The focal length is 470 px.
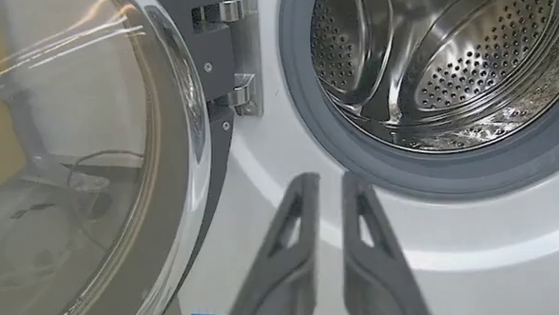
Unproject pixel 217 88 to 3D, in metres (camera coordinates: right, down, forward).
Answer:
(-0.051, -0.057, 0.393)

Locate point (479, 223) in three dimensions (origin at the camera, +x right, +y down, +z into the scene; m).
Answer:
(0.216, 0.072, 0.482)

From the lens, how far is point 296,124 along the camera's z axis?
0.466 m

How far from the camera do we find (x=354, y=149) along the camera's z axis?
471 millimetres

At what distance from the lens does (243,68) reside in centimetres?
43.9

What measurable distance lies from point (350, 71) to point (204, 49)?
480 millimetres

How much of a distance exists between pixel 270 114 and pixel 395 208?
0.167 metres

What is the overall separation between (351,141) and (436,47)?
39.6cm

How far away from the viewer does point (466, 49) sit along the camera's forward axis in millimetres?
725

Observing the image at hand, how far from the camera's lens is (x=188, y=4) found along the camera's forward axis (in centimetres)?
34.7

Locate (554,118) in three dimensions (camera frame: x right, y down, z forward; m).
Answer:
(0.279, -0.040, 0.442)

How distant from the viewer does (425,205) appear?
48.5 cm

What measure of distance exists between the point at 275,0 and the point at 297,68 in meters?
0.063

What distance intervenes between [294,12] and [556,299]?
1.401ft

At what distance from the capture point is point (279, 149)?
0.482 m

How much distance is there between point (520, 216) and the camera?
1.537 ft

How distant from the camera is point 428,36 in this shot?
0.763m

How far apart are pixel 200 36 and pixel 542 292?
45.0cm
